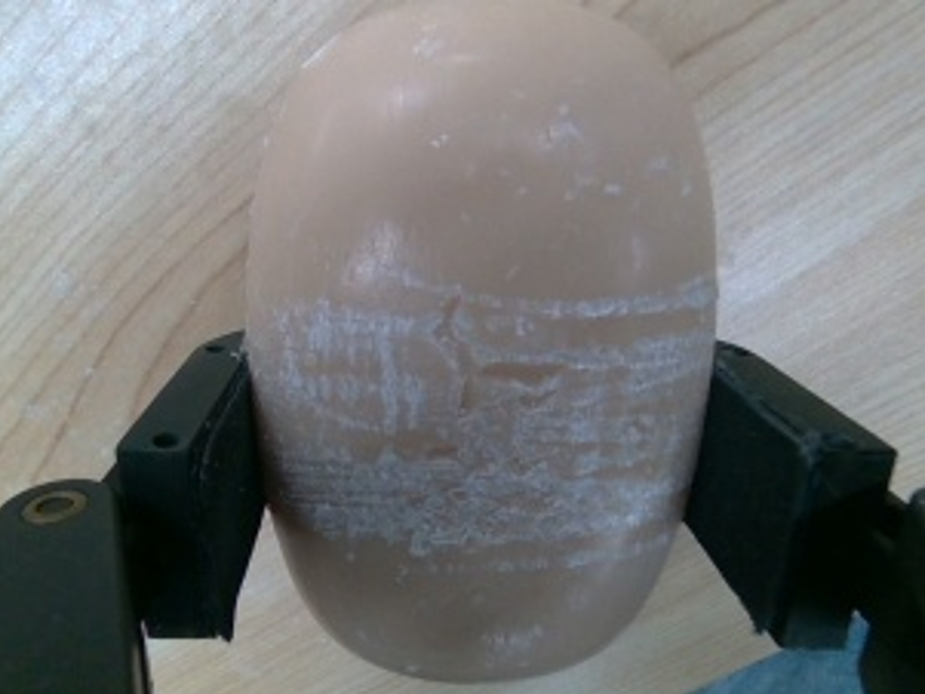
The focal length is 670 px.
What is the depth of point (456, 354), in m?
0.064
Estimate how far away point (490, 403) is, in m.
0.066
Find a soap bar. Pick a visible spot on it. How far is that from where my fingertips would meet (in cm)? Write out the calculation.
Where the fingertips would meet: at (456, 413), depth ≈ 11.4 cm
Soap bar: at (484, 265), depth ≈ 6.2 cm
Forward = object depth - fingertip depth = 6.2 - 11.4 = -5.2 cm
Right of the fingertips ≈ -0.2 cm
Down from the fingertips ≈ -1.7 cm
Distance = sqrt(forward^2 + right^2 + down^2) = sqrt((-5.2)^2 + (-0.2)^2 + (-1.7)^2) = 5.5 cm
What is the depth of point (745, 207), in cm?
10.6
